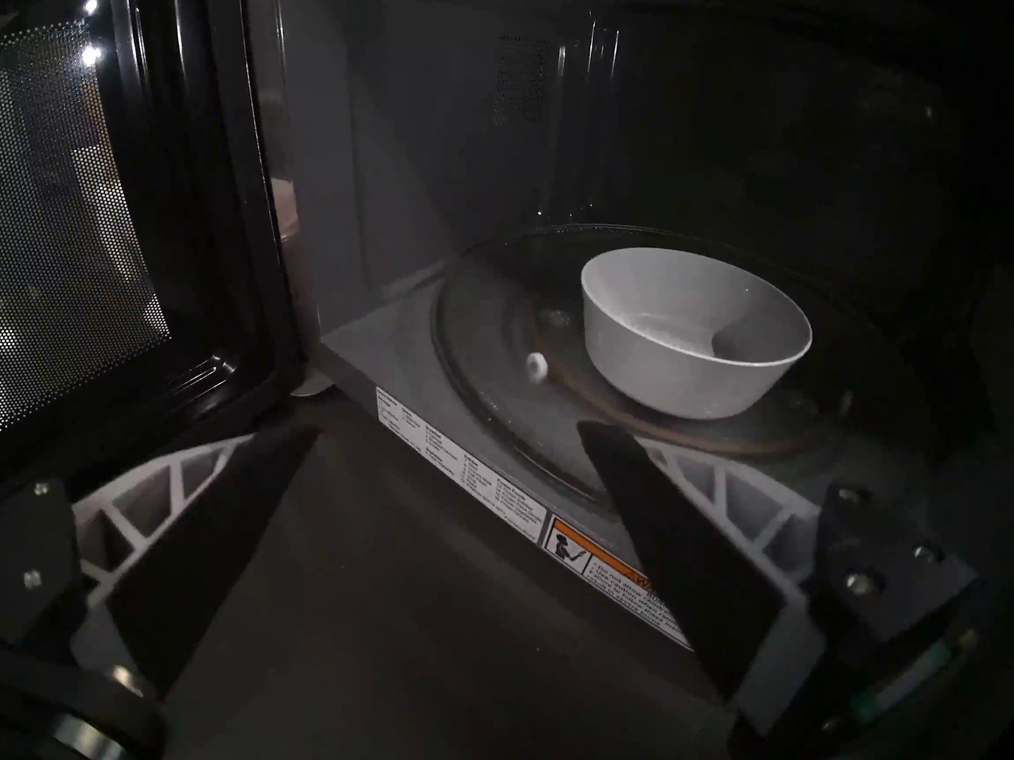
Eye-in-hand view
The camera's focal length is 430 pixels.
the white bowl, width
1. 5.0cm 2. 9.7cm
2
